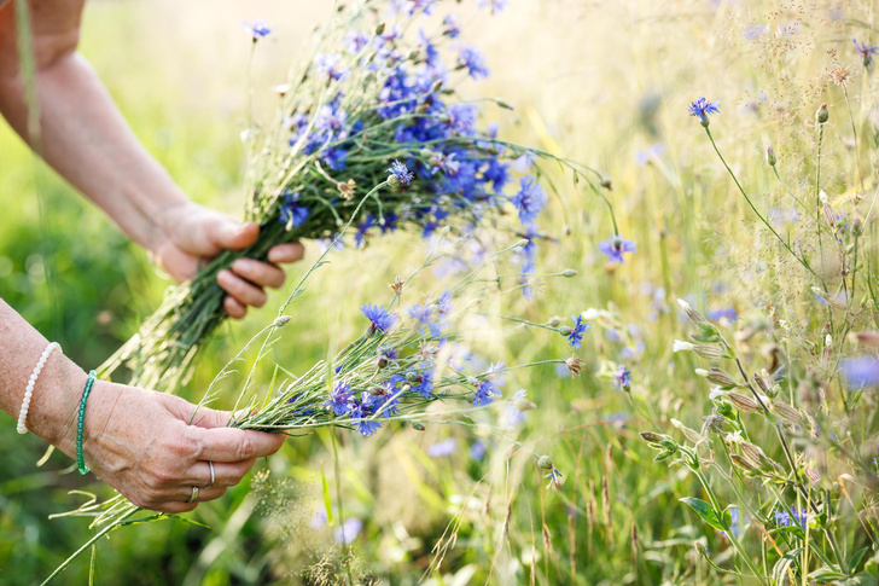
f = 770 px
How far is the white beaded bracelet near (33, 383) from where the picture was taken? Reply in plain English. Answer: The depth is 474 mm.
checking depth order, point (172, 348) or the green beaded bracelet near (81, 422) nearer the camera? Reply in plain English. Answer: The nearer one is the green beaded bracelet near (81, 422).
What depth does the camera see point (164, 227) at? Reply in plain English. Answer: That's 704 mm.
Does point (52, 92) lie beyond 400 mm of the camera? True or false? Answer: true
